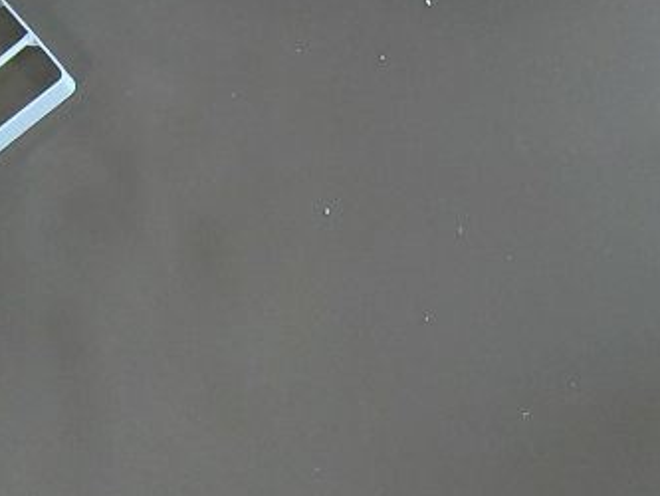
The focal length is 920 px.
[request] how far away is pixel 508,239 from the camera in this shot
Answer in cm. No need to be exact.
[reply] 41
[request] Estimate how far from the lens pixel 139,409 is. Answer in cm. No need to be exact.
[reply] 41
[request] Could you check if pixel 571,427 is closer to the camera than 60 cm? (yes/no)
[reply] Yes.
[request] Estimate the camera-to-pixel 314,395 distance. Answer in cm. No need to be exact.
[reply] 40
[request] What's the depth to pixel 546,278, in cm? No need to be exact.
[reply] 41
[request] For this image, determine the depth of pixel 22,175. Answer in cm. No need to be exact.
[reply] 43
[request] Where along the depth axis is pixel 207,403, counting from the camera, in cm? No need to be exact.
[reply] 41
